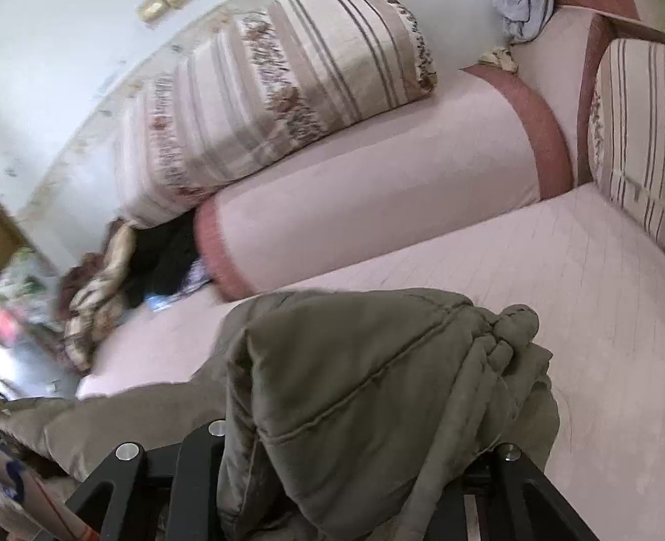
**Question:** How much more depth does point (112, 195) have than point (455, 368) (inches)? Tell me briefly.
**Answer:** Just about 30 inches.

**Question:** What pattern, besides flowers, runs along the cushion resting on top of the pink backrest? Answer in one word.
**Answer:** Stripes

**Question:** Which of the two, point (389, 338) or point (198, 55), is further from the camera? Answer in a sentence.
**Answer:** Point (198, 55) sits farther back.

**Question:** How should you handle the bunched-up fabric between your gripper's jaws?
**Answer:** Keep a firm hold on a thick fold and lift it slowly so that the loose parts don't snag.

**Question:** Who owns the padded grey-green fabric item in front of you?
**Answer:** I can't tell from the photo who owns it.

